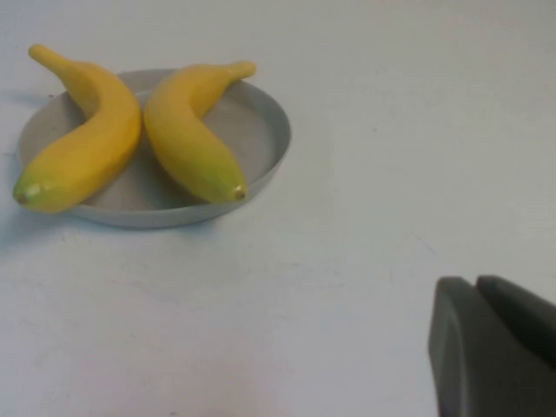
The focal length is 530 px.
Operator: How much distance separates the camera from the spot at 164,23?
Robot: 56cm
Operator: Looking at this photo, is the spot at 400,220 farther from the camera than the spot at 505,398? (yes/no)
Robot: Yes
Operator: please estimate depth for the spot at 277,165
Robot: 35cm
Operator: How far away from the viewer does the spot at 541,176 sit?
Robot: 39cm
Operator: the depth at the spot at 27,264?
Robot: 31cm
Operator: Work out how far the spot at 299,43 is from the camera's viewpoint.
Robot: 54cm
Operator: Not the pixel distance, the real one: how far is the spot at 400,220 from the spot at 27,264?
Robot: 23cm
